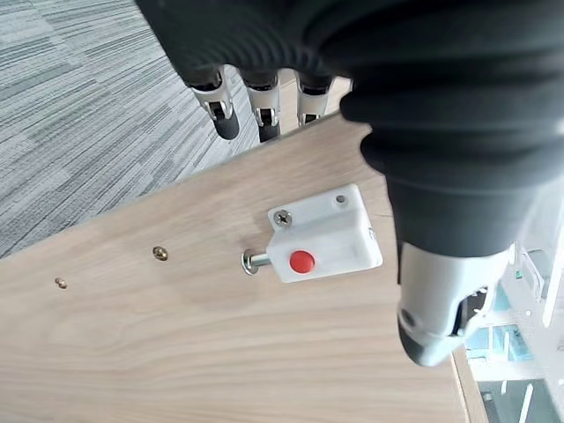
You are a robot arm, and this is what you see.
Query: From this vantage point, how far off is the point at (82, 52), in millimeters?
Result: About 914 millimeters
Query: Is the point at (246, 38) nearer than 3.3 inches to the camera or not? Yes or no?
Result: Yes
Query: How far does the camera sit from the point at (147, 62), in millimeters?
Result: About 1165 millimeters
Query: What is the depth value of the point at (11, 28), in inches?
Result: About 29.1 inches
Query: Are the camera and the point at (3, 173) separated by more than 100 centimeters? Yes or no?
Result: No
